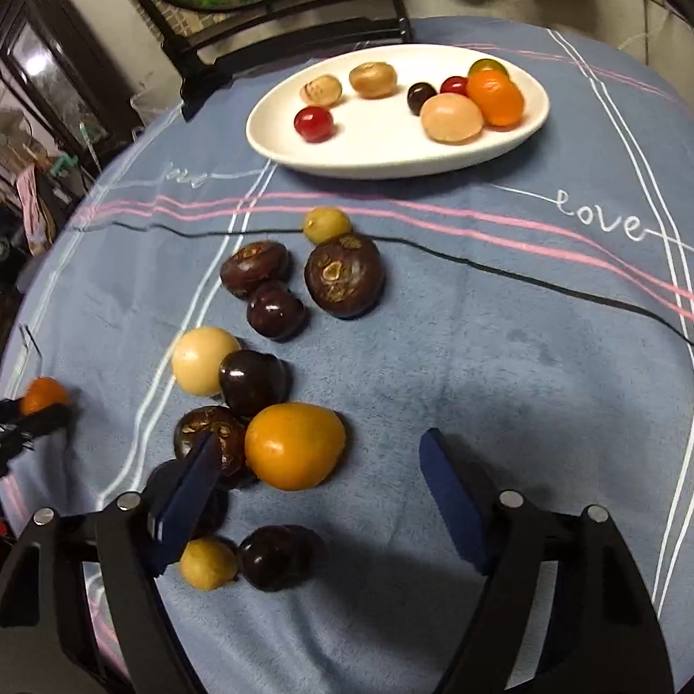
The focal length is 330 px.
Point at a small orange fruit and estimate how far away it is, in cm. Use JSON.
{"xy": [295, 446], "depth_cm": 12.0}
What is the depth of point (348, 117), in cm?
23.7
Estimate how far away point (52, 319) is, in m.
0.29
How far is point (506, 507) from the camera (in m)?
0.06
